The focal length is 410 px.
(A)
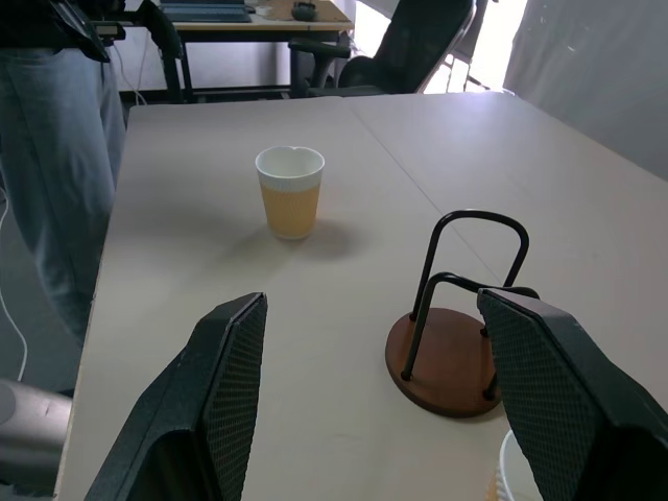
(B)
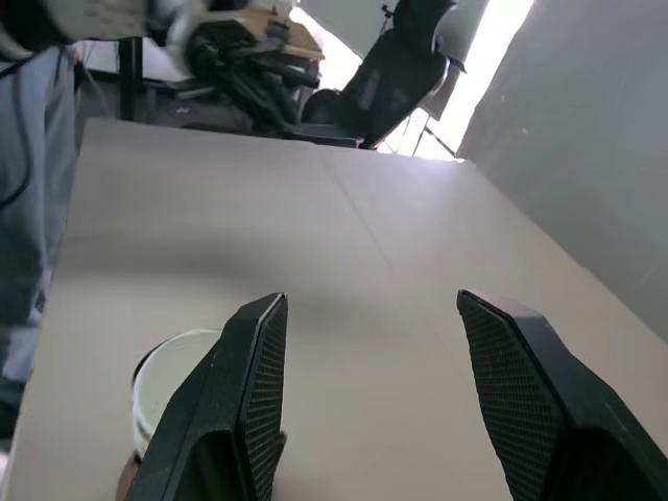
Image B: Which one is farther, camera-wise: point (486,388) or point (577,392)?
point (486,388)
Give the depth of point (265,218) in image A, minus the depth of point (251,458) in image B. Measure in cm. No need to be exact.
42
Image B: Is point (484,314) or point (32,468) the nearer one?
point (484,314)
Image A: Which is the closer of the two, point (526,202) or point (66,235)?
point (526,202)
